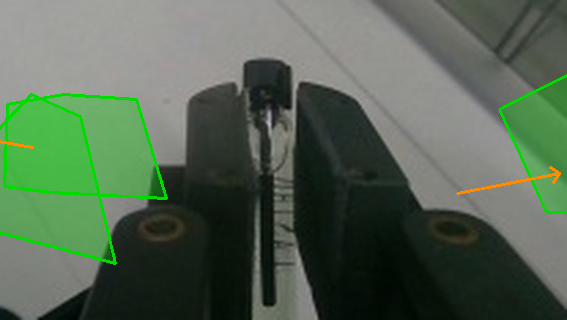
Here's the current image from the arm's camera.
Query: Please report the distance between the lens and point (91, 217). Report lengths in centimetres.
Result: 15.6
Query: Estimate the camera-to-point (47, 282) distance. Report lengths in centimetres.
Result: 15.1
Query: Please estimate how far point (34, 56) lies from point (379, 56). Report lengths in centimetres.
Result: 10.2
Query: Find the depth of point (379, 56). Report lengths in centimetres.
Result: 17.3
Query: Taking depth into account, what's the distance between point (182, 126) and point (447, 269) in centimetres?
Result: 11.1
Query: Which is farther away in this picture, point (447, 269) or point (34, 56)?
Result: point (34, 56)
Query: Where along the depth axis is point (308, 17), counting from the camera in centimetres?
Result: 17.6
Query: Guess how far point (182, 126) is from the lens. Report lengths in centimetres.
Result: 16.4
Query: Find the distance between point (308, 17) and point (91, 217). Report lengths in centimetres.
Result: 8.5
